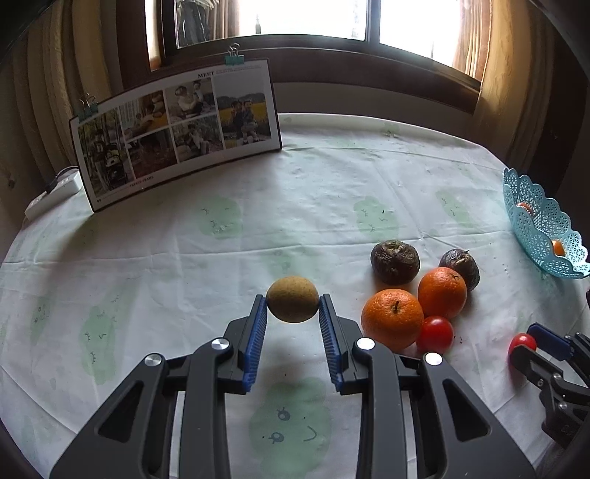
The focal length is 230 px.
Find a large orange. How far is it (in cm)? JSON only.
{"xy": [392, 318], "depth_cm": 11.2}
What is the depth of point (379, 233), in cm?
19.8
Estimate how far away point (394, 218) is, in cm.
21.2
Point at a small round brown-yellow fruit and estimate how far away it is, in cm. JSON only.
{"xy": [291, 298], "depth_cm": 11.3}
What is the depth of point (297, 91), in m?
0.57
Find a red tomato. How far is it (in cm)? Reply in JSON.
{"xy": [437, 333], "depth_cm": 11.1}
